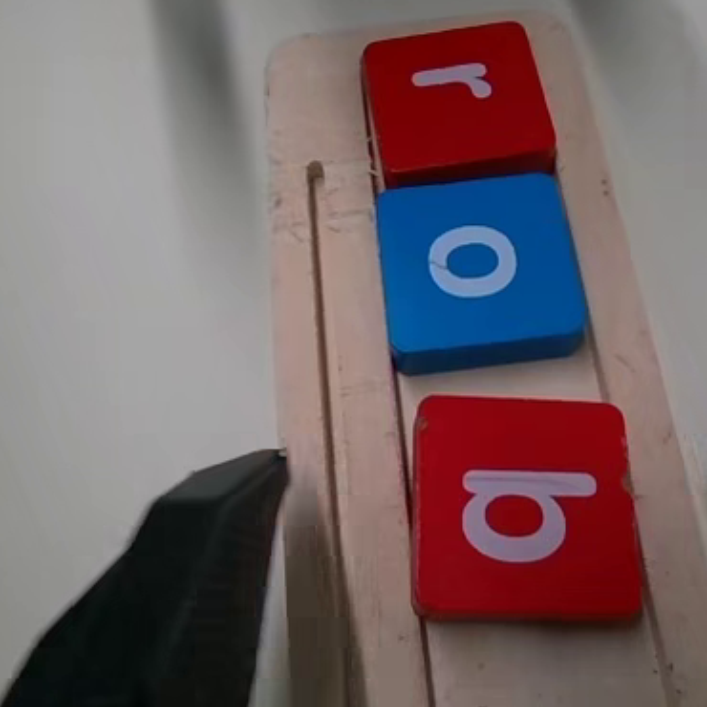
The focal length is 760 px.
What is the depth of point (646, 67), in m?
0.13
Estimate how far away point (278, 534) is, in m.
0.10
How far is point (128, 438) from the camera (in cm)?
11.3
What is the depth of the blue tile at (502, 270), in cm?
11.0
